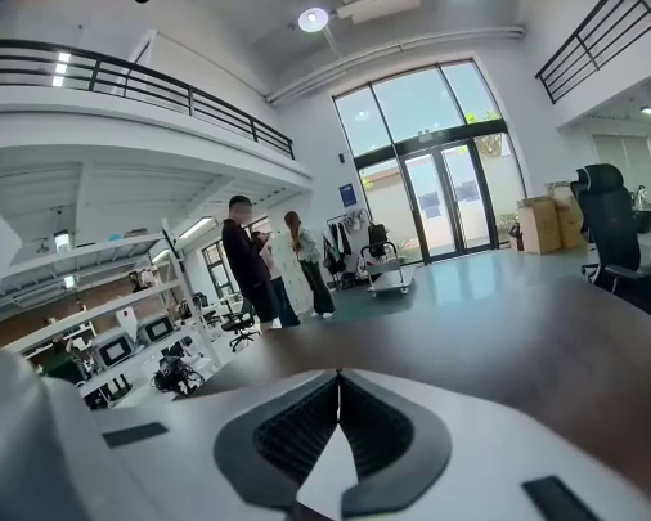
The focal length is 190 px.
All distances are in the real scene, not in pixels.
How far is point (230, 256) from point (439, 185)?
13.161 feet

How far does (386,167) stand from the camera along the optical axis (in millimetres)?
3846

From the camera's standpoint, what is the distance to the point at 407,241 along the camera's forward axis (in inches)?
155.64

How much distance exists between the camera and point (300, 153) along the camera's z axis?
165.21 inches

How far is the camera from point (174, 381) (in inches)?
45.70

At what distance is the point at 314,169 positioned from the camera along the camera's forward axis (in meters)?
4.15

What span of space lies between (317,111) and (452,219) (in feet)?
12.64

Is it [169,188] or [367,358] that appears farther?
[169,188]

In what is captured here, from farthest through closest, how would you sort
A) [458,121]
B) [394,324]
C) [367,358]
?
[458,121] → [394,324] → [367,358]

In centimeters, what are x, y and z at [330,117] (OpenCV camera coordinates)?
(5.6, -321.8, 386.2)

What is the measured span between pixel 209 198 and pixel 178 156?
1.40 metres

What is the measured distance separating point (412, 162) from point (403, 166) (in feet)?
0.70

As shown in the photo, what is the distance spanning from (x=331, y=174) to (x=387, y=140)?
4.692 feet

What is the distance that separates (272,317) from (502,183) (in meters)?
4.82

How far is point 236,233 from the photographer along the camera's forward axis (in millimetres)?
1668

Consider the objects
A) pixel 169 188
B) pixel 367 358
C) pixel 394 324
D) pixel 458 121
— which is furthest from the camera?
pixel 458 121

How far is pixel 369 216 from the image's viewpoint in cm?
397.4

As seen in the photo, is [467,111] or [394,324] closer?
[394,324]

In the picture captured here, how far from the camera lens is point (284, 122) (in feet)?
13.74

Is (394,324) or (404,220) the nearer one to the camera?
(394,324)

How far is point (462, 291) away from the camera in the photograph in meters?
2.14

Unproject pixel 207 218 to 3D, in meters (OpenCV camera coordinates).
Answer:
(-2.258, -0.832, 3.430)

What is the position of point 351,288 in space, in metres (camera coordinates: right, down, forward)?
(0.535, 0.576, 3.872)
